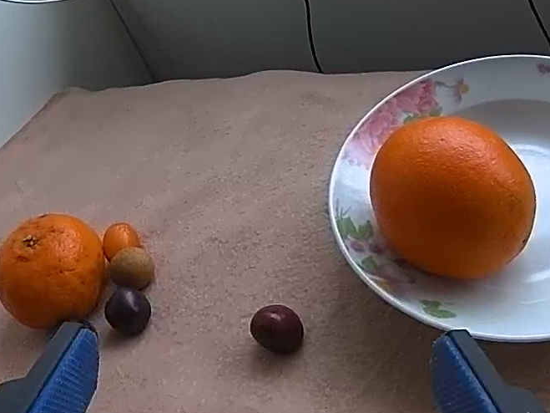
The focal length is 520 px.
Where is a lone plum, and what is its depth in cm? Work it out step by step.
Location: (276, 328)
Opposite edges: (258, 309), (298, 350)
Size in pixels = √((298 - 258)² + (350 - 309)²) = 57 px
True size ≈ 2.6 cm
Depth = focal length × true size / size in pixels = 520 × 2.6 / 57 = 23.7 cm
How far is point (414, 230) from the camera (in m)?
0.20
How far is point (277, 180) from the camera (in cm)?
31.7
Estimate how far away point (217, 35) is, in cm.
58.5
